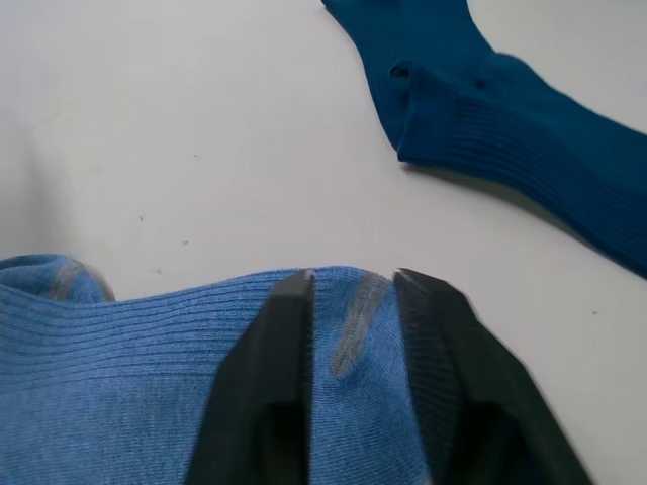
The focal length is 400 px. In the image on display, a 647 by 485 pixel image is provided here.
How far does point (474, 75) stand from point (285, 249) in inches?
5.63

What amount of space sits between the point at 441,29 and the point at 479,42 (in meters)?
0.026

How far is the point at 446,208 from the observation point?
18.1cm

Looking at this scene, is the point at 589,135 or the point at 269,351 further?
the point at 589,135

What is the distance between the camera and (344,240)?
174 millimetres

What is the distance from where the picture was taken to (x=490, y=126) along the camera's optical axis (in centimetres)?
18.2

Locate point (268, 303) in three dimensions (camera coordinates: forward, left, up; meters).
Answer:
(0.078, 0.011, -0.012)

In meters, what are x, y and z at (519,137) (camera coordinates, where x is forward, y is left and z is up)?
(0.179, -0.091, 0.048)

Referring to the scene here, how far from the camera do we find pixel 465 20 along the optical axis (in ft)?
0.833

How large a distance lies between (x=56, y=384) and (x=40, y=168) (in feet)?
0.441

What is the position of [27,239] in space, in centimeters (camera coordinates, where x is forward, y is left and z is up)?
(18.6, 14.1, 0.1)

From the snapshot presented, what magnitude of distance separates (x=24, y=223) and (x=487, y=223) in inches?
8.72

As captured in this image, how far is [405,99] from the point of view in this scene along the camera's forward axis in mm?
210

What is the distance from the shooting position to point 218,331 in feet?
0.427

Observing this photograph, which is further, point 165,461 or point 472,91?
point 472,91

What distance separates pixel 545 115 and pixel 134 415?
0.716ft

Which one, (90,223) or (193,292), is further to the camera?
(90,223)

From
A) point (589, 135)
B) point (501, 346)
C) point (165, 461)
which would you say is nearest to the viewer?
point (501, 346)

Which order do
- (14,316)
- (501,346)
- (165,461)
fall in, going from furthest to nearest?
(14,316)
(165,461)
(501,346)

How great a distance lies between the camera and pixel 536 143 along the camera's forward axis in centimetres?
17.7

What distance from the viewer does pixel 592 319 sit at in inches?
5.90

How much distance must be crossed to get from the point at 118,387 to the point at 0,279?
72 mm

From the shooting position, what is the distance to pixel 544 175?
0.173m
